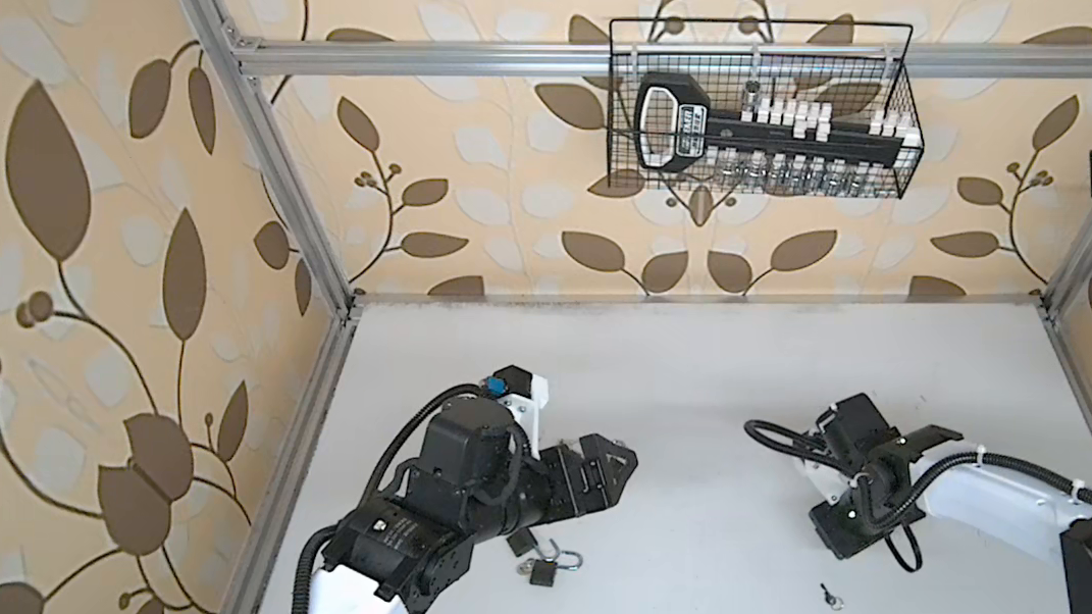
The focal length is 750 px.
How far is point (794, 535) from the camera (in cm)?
95.7
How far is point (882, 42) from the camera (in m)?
0.930
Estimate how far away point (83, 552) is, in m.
0.735
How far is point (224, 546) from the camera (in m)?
0.966
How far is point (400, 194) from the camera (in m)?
1.121
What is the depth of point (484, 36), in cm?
93.4
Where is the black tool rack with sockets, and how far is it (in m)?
(781, 144), 0.845 m
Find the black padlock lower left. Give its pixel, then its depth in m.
(542, 573), 0.925 m
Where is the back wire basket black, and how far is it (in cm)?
(697, 108), 84.0 cm
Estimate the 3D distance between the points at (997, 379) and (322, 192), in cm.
105.3
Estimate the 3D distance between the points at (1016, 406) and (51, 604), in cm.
116.0
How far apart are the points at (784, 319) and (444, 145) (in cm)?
57.7
